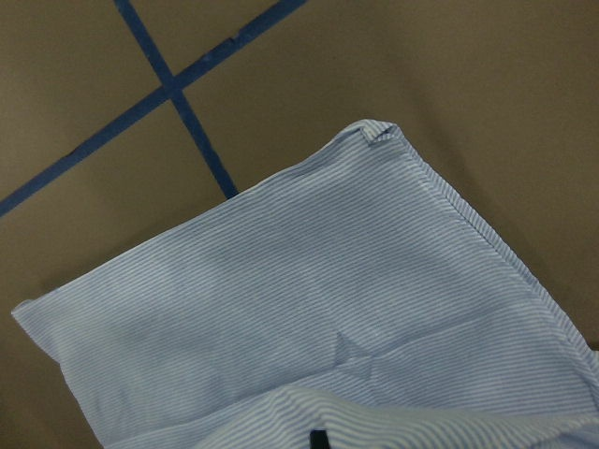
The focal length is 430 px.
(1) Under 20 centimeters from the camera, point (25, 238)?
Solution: No
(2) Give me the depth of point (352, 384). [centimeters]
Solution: 28.3 centimeters
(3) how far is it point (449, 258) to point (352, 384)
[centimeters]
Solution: 10.4 centimeters
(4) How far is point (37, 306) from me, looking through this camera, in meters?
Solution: 0.326 meters
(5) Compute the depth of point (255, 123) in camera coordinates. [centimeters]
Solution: 27.8 centimeters
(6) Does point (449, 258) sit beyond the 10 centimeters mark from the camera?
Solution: Yes
